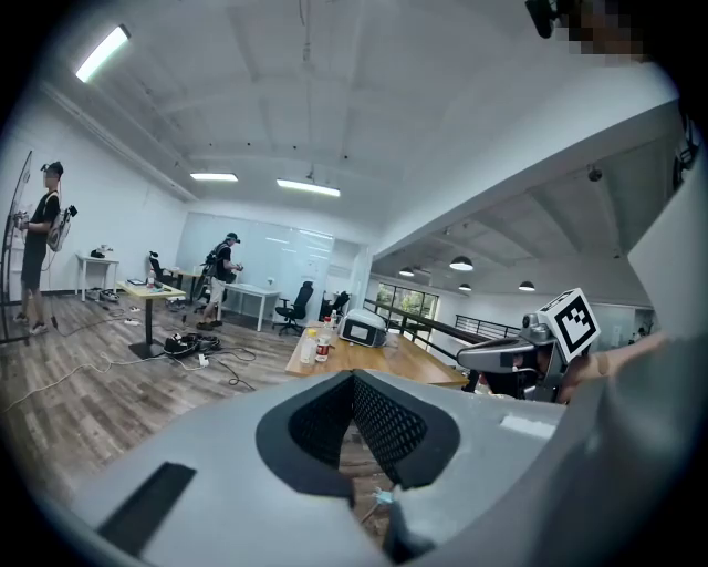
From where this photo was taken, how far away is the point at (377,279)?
About 704 centimetres
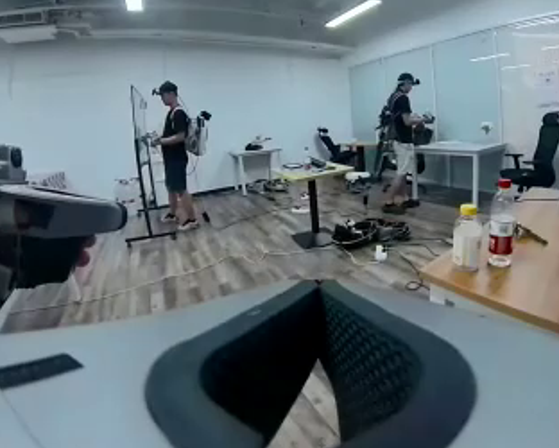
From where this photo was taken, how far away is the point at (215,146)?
About 484 centimetres
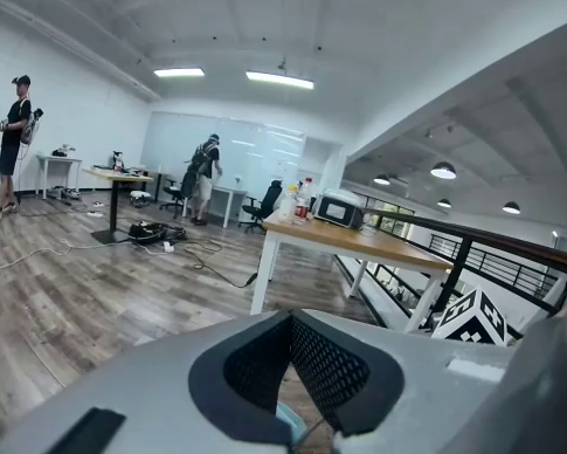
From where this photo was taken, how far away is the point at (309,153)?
About 475 centimetres
